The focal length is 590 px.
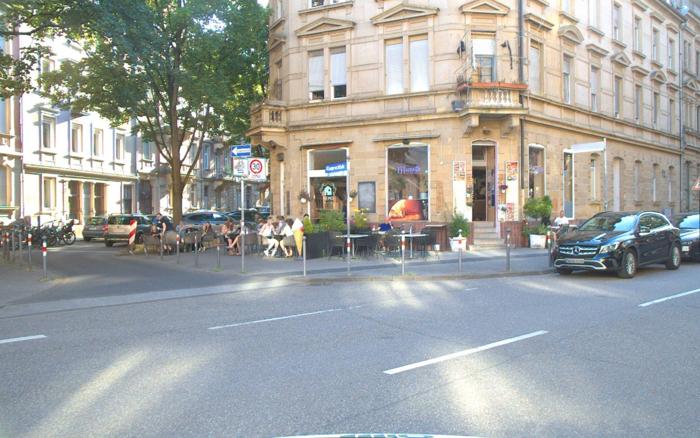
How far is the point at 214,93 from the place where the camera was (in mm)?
21575

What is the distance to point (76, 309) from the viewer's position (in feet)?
34.9

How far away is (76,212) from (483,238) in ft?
91.2

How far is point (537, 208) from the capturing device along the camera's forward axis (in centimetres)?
2109

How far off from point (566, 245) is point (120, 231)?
2316 cm

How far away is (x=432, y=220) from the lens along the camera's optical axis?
21.8 meters

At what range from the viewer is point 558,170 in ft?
79.9

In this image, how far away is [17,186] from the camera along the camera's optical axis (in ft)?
104

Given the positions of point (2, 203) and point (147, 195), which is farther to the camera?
point (147, 195)

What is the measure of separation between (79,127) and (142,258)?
65.3 feet

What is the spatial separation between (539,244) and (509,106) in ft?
15.9

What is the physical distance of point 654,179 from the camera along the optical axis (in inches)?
1331

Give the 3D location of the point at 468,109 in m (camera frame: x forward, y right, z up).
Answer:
(20.27, 3.87, 3.47)

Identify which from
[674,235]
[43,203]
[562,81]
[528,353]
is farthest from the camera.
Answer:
[43,203]

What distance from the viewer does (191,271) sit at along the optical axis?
16.7 meters

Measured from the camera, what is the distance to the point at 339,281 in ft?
46.5

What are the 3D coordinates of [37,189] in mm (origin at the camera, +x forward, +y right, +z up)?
(33315, -17997, 1395)

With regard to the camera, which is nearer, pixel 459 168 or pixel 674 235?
pixel 674 235

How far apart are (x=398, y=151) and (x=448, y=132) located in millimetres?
3310

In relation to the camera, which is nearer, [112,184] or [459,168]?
[459,168]

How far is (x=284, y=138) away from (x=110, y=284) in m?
12.4

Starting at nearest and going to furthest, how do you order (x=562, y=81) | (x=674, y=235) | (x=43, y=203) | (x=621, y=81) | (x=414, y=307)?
(x=414, y=307), (x=674, y=235), (x=562, y=81), (x=621, y=81), (x=43, y=203)

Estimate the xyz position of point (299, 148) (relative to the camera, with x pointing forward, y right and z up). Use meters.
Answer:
(24.31, -2.30, 2.64)
